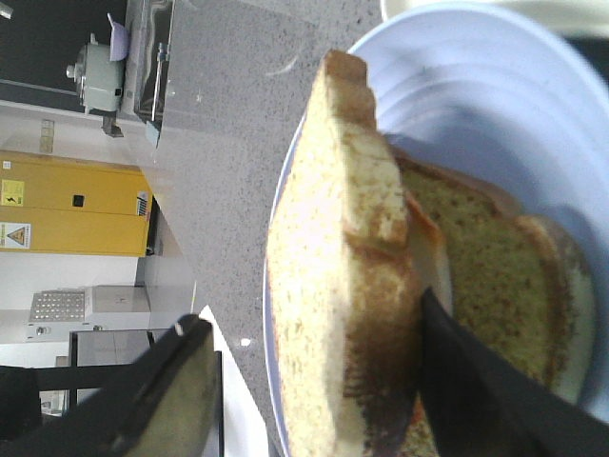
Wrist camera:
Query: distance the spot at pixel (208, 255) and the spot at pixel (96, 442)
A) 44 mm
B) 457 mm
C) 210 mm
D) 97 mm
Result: B
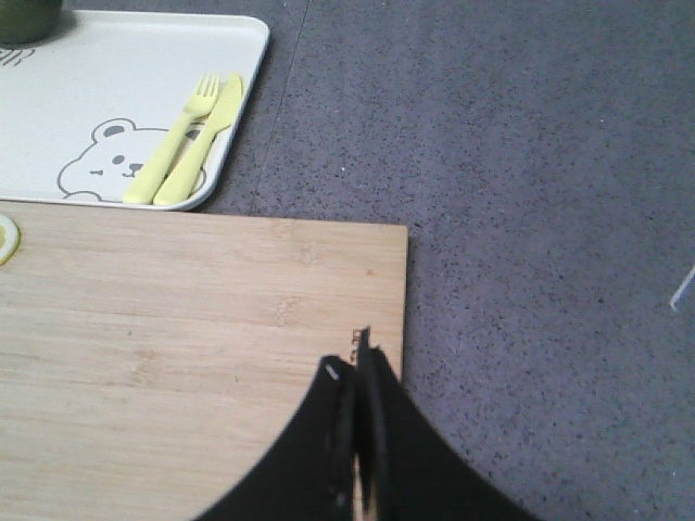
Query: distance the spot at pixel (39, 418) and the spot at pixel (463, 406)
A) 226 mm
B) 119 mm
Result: A
